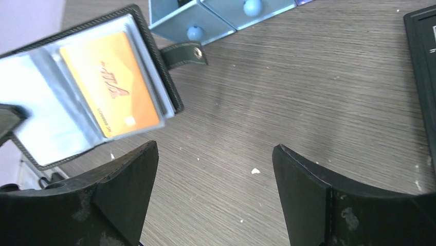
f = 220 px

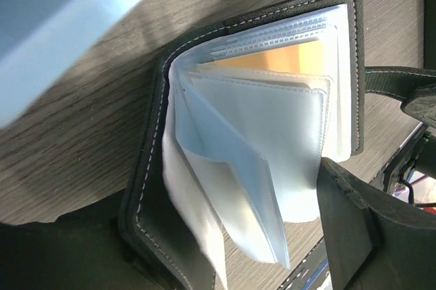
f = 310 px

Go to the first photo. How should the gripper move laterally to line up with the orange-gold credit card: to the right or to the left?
Left
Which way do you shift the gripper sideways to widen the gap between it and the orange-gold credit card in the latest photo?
Left
